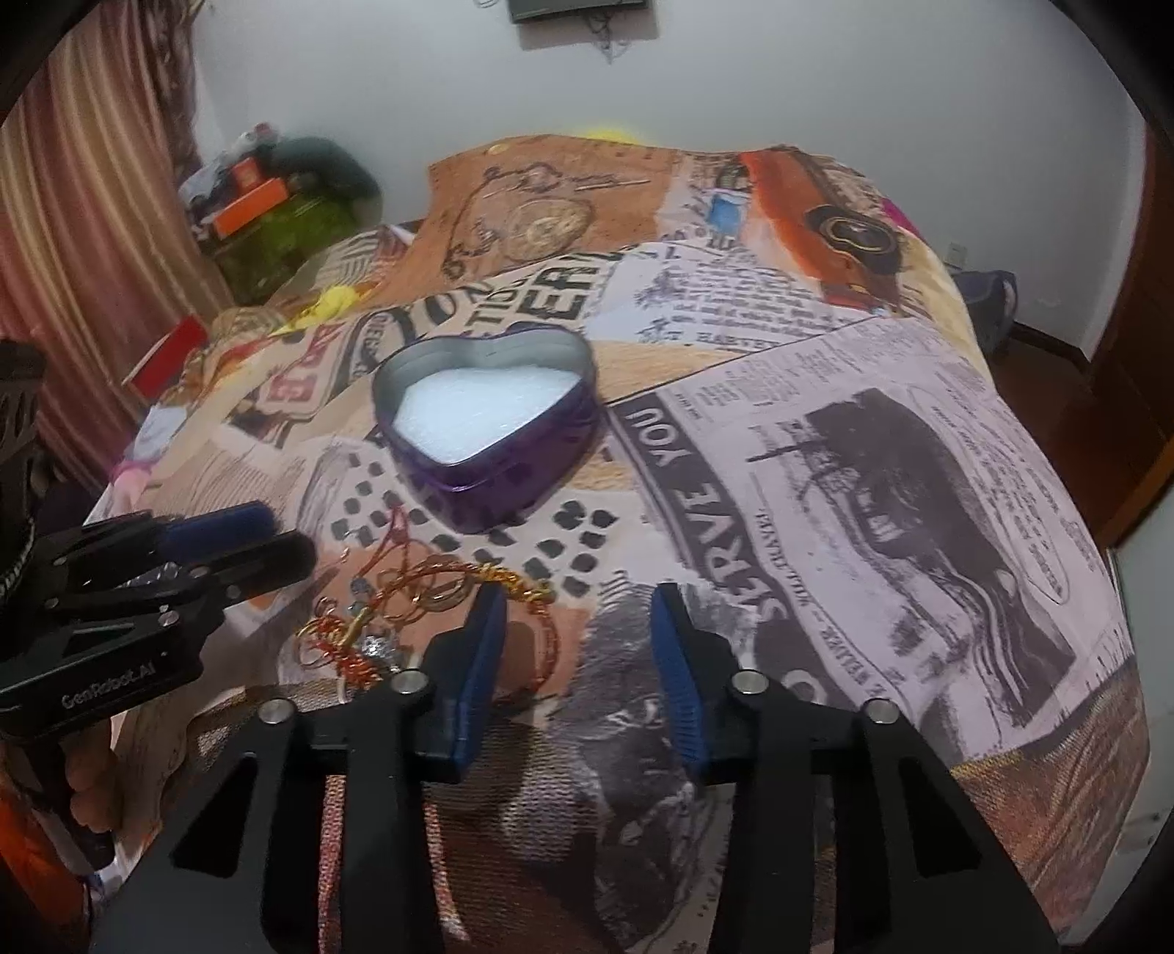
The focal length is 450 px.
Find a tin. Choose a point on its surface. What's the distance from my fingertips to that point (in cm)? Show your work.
Where the fingertips would meet: pixel (575, 609), depth ≈ 12.9 cm
Tin: pixel (469, 492), depth ≈ 15.6 cm
Ahead = object depth - fingertip depth = 15.6 - 12.9 = 2.7 cm
Right of the fingertips ≈ -3.7 cm
Down from the fingertips ≈ -3.4 cm
Total distance = √(ahead² + right² + down²) = √(2.7² + (-3.7)² + (-3.4)²) = 5.7 cm
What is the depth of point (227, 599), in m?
0.110
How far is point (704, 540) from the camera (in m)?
0.154
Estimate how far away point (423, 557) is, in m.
0.160
